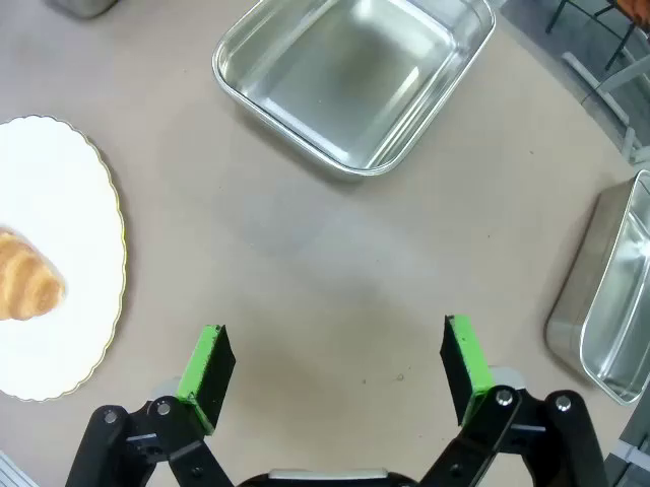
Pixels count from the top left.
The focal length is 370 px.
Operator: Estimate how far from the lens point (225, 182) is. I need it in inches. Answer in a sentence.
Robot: It's roughly 9 inches from the lens.
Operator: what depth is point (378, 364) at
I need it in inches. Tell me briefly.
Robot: Approximately 10 inches.
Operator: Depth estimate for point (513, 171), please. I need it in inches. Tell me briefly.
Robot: Approximately 10 inches.
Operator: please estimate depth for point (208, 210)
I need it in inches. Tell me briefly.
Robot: Approximately 9 inches.
